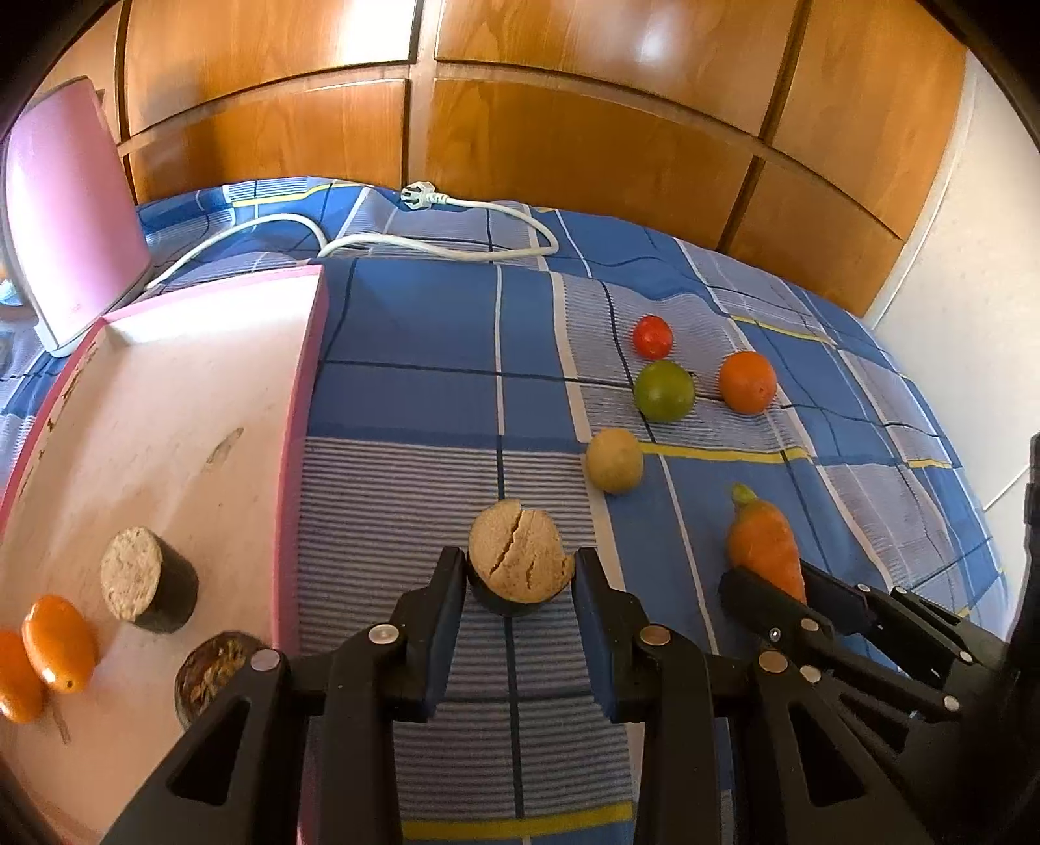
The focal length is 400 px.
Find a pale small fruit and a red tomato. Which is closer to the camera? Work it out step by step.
Pale small fruit: at (611, 455), depth ≈ 16.2 cm
Red tomato: at (651, 335), depth ≈ 22.8 cm
Depths: 16.2 < 22.8
Answer: pale small fruit
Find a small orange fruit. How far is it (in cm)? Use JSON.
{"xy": [745, 374], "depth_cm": 20.6}
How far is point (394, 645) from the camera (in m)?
0.07
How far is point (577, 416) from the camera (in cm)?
19.9
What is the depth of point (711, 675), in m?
0.07
